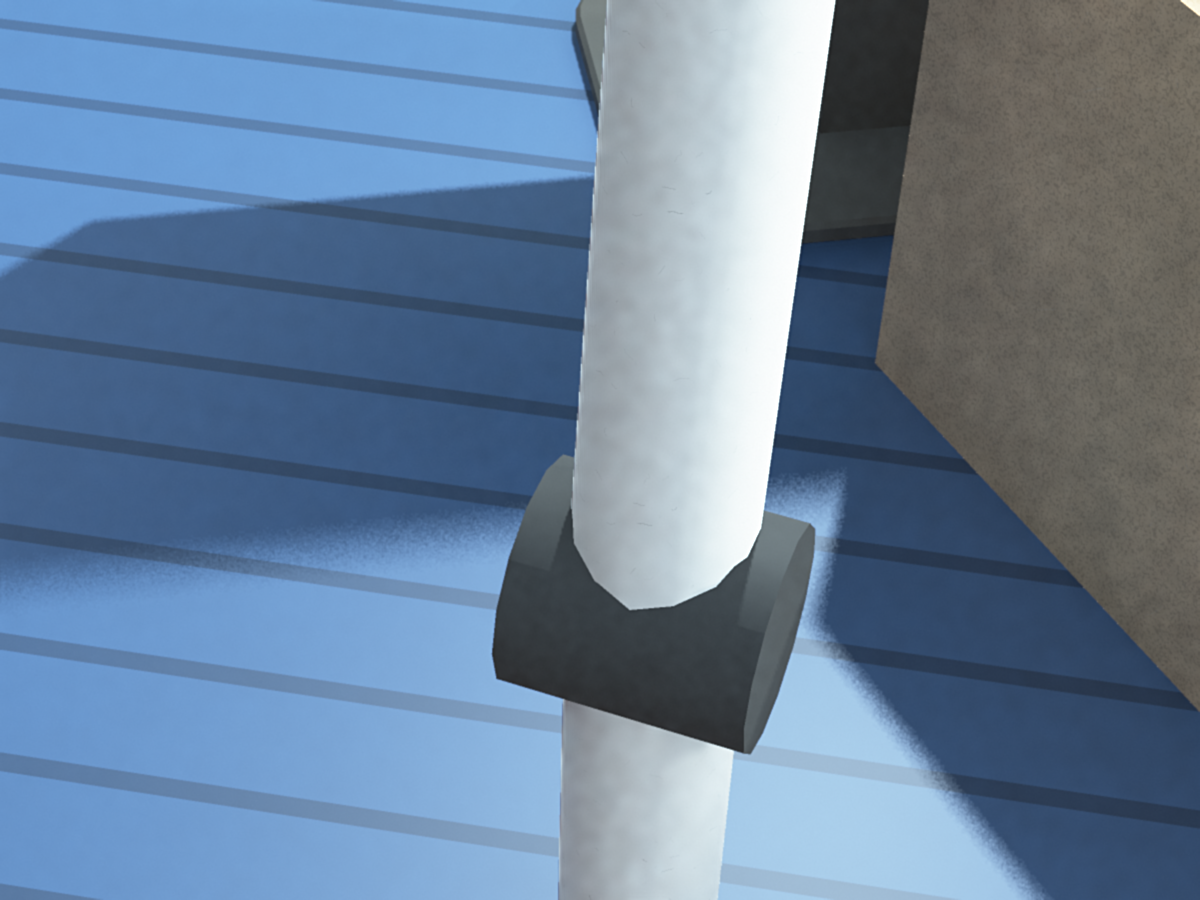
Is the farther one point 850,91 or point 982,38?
point 850,91

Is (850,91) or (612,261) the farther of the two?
(850,91)

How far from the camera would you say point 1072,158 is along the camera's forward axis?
0.702 meters

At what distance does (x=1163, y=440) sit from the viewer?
71.1cm

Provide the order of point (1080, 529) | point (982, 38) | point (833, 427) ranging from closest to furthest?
point (982, 38), point (1080, 529), point (833, 427)

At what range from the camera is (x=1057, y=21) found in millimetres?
685

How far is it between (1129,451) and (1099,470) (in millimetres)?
20

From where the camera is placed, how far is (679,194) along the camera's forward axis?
426mm

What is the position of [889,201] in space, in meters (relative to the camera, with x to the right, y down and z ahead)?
(0.110, -0.095, 0.901)

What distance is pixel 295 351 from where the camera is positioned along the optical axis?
0.849 meters

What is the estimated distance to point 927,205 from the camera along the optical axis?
30.83 inches

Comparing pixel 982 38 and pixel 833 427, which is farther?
pixel 833 427

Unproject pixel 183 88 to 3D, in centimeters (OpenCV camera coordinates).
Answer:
(-16.8, -14.6, 95.5)

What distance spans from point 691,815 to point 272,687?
23.3cm

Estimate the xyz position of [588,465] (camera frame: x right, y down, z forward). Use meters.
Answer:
(-0.002, 0.003, 0.481)

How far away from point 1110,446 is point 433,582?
8.72 inches

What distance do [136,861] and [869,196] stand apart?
38.4 centimetres

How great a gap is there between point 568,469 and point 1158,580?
29.2cm

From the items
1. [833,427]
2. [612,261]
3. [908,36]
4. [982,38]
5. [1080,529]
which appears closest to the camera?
[612,261]

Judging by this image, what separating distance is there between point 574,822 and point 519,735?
17.3 cm

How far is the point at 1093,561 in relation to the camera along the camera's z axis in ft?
2.522

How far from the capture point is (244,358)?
2.775 ft

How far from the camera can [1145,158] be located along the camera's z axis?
67.1cm
